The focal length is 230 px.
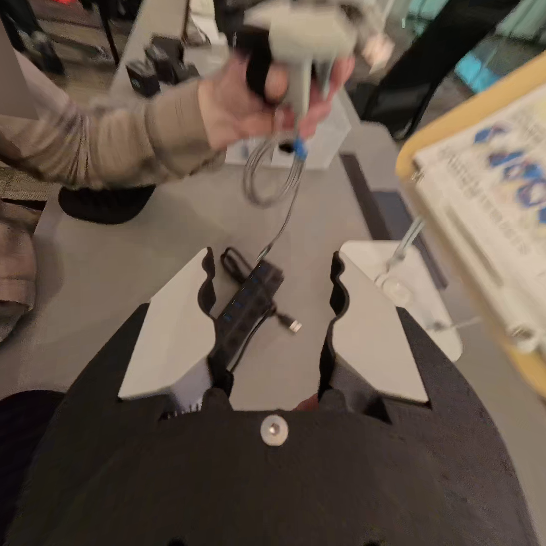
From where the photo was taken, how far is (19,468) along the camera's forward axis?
221 mm

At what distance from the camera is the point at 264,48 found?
16.1 cm

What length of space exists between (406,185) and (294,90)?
20.2cm

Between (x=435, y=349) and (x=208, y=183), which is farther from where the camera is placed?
(x=208, y=183)

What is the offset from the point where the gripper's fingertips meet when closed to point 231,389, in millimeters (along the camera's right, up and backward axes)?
(-54, -165, -143)

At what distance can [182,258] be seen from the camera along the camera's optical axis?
0.373 metres

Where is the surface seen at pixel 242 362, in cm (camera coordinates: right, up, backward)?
(-4.2, -12.3, -31.4)

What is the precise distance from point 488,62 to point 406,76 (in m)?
3.956

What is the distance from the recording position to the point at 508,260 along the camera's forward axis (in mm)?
214

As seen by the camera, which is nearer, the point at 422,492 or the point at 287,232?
the point at 422,492

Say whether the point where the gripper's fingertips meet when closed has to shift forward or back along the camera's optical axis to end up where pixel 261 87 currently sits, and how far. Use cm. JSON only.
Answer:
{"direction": "forward", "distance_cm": 2.9}

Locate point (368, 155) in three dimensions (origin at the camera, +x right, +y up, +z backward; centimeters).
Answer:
(24.6, 30.3, -59.2)

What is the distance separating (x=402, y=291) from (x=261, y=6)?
0.396 metres

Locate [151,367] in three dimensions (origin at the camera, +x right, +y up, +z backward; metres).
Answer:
(-0.035, -0.027, -0.066)

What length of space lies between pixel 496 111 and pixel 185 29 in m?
1.143

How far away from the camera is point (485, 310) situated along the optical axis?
22.6cm

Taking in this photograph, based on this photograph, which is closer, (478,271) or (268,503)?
(268,503)

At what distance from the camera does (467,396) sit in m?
0.060

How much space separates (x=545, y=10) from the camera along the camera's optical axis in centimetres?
344.4

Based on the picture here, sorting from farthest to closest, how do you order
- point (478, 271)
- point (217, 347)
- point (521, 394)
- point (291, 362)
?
point (521, 394) > point (291, 362) > point (478, 271) > point (217, 347)

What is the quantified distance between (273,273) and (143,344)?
27.4cm

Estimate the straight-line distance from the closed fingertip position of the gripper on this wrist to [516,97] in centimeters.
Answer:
34.1

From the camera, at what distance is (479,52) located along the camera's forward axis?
334.5 cm

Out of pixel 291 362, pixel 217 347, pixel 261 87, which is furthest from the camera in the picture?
pixel 291 362

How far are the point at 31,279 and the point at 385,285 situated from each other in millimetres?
519

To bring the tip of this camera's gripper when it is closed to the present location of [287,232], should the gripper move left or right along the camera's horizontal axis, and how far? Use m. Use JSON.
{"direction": "right", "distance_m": 0.028}

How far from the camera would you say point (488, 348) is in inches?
15.11
